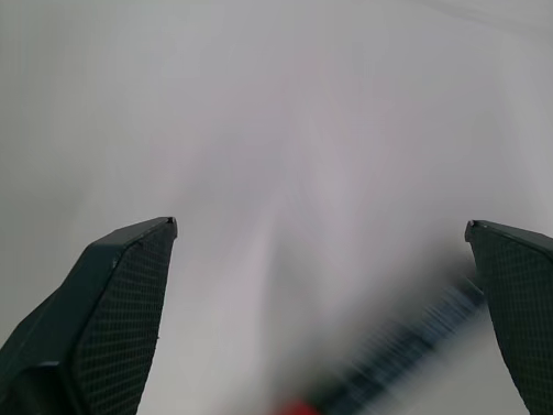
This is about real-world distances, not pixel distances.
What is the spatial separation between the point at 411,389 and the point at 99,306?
123mm

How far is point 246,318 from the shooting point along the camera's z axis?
15.5cm

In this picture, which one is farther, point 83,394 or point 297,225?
point 297,225

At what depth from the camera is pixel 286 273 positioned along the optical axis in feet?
0.54

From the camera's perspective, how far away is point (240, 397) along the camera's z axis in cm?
14.2

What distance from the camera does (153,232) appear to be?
8.7 centimetres

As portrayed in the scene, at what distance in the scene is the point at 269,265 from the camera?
16.5 centimetres

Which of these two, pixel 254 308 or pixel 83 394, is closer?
pixel 83 394

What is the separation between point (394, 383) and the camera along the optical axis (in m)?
0.15

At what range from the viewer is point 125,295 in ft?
0.23

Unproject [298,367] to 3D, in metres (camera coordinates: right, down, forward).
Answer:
(0.008, 0.055, 0.151)

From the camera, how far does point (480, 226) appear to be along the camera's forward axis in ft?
0.32

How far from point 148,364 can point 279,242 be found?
0.300 ft

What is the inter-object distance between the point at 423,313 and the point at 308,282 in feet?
0.15

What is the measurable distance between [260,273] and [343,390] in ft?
0.16

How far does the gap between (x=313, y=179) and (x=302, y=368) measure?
2.97 inches

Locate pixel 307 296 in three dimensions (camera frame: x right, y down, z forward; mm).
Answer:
(12, 33, 163)

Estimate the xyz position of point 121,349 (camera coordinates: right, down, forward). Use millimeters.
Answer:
(-25, 23, 70)

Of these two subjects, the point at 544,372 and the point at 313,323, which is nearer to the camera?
the point at 544,372

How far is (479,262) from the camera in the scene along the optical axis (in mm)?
97
